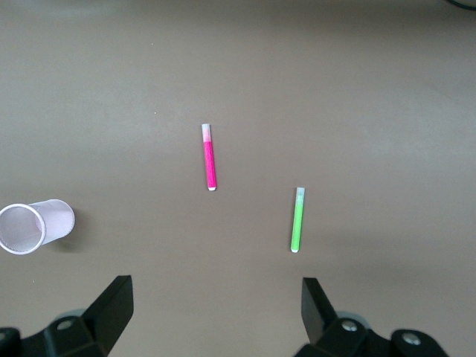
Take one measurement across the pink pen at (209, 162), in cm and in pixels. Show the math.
Physical size ≈ 13.3 cm
Edge pixels: (205, 123), (212, 190)
Size in pixels = √((212 - 205)² + (190 - 123)²) = 67 px
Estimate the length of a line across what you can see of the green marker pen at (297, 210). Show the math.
Physical size ≈ 13.2 cm
Edge pixels: (294, 252), (300, 187)
Size in pixels = √((300 - 294)² + (252 - 187)²) = 65 px
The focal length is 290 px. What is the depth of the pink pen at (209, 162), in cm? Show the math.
Distance from the camera = focal length · physical size / size in pixels = 290 · 13.3 / 67 = 57.6 cm
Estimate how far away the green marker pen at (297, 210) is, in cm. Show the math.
Distance from the camera = focal length · physical size / size in pixels = 290 · 13.2 / 65 = 58.9 cm
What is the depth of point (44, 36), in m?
0.571
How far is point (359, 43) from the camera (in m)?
0.558
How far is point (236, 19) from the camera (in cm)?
56.0
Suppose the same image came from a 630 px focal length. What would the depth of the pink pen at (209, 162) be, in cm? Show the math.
Distance from the camera = focal length · physical size / size in pixels = 630 · 13.3 / 67 = 125.1 cm
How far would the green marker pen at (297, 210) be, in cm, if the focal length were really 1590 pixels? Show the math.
Distance from the camera = focal length · physical size / size in pixels = 1590 · 13.2 / 65 = 322.9 cm
